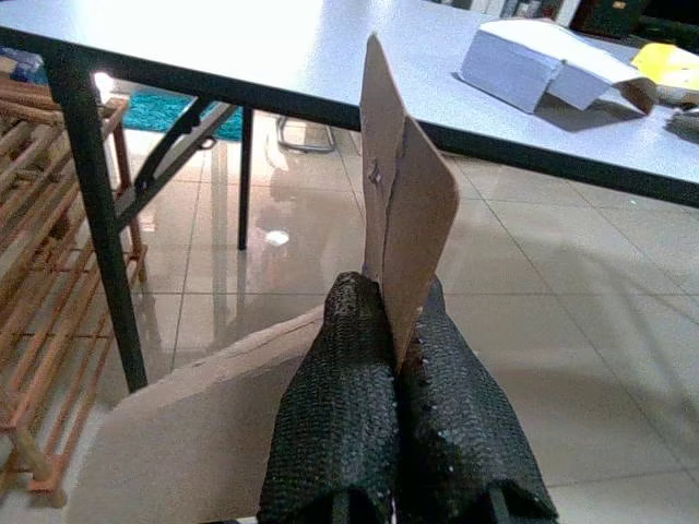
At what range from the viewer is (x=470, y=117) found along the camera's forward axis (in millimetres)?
388

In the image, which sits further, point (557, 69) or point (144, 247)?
point (144, 247)

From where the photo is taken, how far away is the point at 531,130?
1.295 feet

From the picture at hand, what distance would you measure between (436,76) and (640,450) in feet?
2.99

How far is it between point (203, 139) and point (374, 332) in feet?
2.45

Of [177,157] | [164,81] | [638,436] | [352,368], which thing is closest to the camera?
[352,368]

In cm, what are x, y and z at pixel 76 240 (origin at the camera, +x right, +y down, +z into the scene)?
(-66.0, -4.1, 106.0)

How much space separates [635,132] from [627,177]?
0.299 feet

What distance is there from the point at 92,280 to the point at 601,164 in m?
0.77

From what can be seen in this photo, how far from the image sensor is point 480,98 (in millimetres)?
428

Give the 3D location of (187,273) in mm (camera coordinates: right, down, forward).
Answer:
(-405, 39, 1093)

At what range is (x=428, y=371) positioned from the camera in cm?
6.1

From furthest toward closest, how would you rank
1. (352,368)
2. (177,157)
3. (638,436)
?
(638,436), (177,157), (352,368)

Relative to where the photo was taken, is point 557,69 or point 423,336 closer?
point 423,336

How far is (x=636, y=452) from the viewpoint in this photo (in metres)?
0.92

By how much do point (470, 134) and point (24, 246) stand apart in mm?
510

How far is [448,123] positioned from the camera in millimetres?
370

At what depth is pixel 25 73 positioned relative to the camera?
0.88 m

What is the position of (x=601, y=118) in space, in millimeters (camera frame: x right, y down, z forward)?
(257, -143, 452)

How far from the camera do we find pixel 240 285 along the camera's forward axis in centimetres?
109.3

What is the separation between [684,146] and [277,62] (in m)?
0.41

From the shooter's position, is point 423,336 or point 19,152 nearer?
point 423,336

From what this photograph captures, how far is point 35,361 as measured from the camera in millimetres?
828
